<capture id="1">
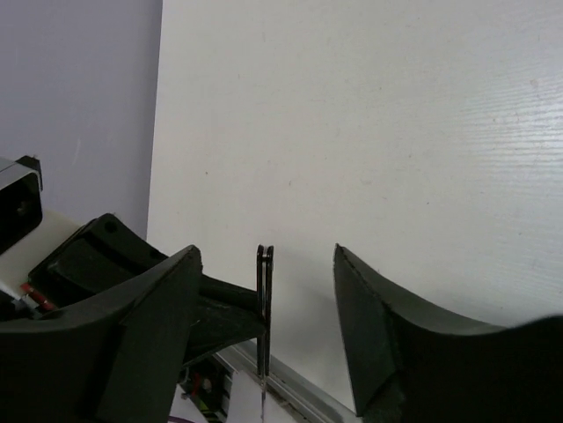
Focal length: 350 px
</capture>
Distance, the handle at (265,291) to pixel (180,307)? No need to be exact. 8 cm.
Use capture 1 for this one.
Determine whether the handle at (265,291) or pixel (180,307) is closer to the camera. Pixel (180,307).
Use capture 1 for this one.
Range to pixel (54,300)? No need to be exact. 18 cm.
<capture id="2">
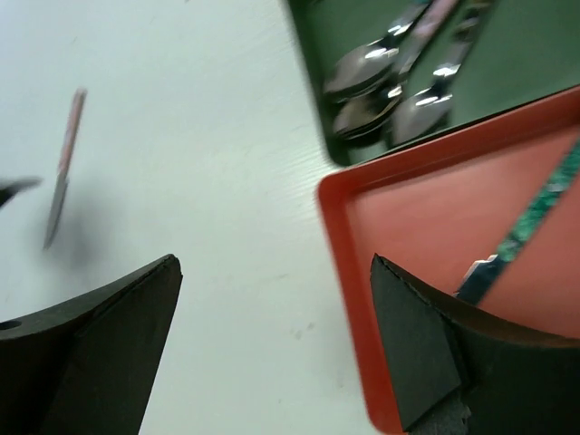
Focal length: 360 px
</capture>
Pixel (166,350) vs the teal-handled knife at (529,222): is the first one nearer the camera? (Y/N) N.
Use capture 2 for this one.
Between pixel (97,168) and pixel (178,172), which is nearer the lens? Pixel (178,172).
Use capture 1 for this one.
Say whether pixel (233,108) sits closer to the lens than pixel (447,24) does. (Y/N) N.
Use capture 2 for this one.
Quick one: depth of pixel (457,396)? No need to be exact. 7 cm.
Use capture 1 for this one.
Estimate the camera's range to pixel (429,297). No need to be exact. 26 cm.
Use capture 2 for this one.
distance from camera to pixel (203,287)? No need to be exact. 38 cm.
